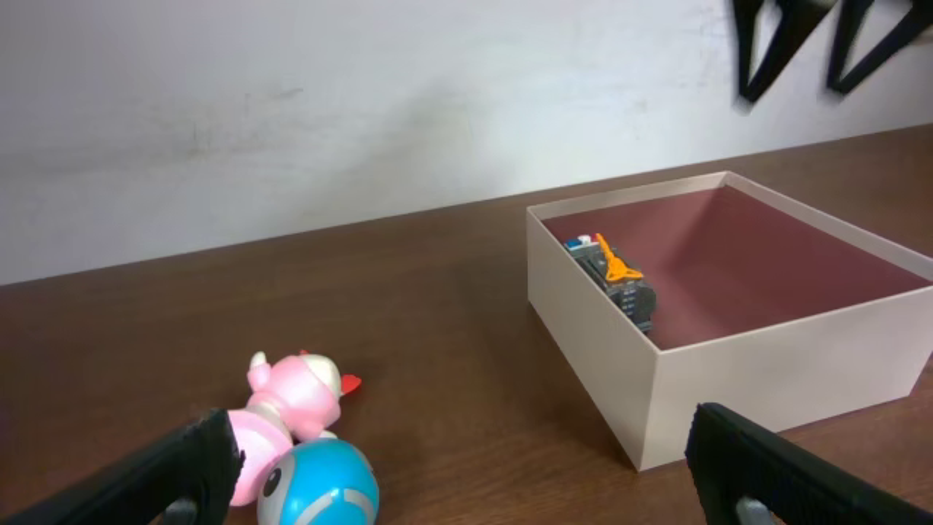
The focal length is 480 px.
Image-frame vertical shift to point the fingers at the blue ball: down
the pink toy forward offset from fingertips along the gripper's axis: 17 centimetres
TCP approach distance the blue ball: 8 centimetres
